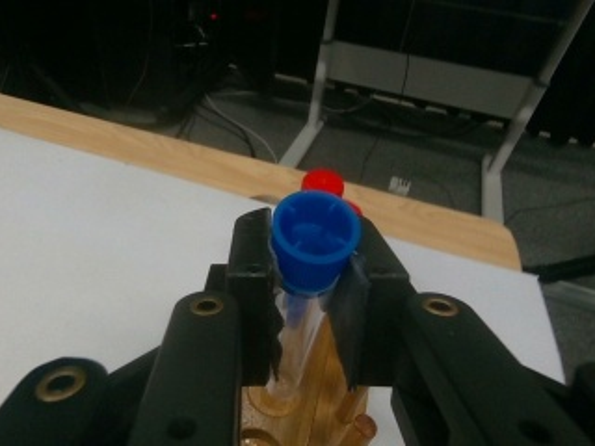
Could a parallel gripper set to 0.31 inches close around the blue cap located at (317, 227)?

No

